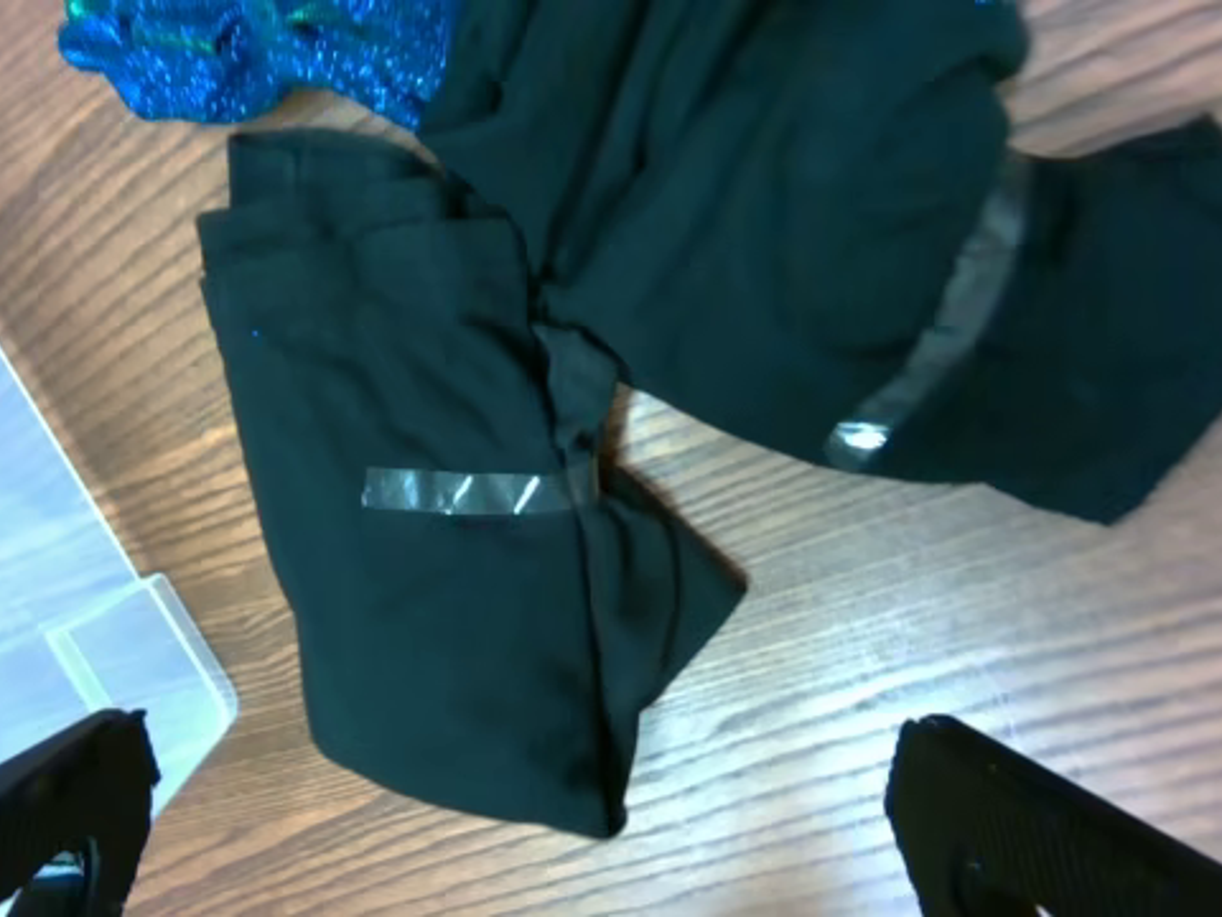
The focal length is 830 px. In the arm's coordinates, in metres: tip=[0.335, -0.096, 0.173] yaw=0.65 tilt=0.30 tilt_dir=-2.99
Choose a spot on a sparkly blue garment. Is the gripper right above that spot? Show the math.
Sparkly blue garment: pixel (202, 59)
Going straight down, the gripper lands at: (673, 409)
Offset right in the image ≈ -0.137 m
Offset up in the image ≈ 0.102 m
Image right, in the arm's axes = (cos(yaw), sin(yaw)) = (cos(0.65), sin(0.65)) = (0.796, 0.605)
Image up, in the arm's axes = (-sin(yaw), cos(yaw)) = (-0.605, 0.796)
Move = offset right · image right + offset up · image up = -0.137 · (0.796, 0.605) + 0.102 · (-0.605, 0.796) = (-0.171, -0.002) m
New position = tip + move = (0.335, -0.096) + (-0.171, -0.002) = (0.164, -0.098) m
Length of the move = √((-0.171)² + (-0.002)²) = 0.171 m
Lined up (within 0.02 m)? 0.171 ≥ 0.02, so no
